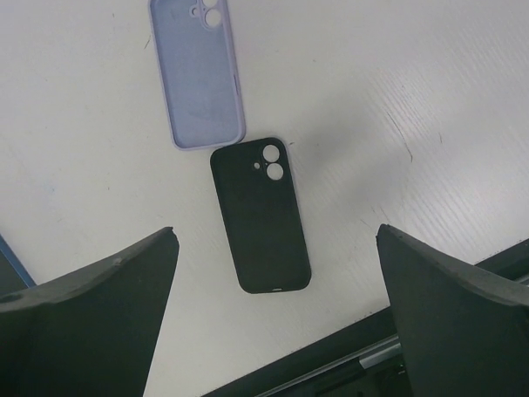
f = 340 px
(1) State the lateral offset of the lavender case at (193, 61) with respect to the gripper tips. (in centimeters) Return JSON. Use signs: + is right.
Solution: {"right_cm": -8}
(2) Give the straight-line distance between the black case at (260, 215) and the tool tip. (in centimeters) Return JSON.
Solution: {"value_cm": 18}
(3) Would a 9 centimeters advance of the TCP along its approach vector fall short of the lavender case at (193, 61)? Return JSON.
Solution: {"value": true}
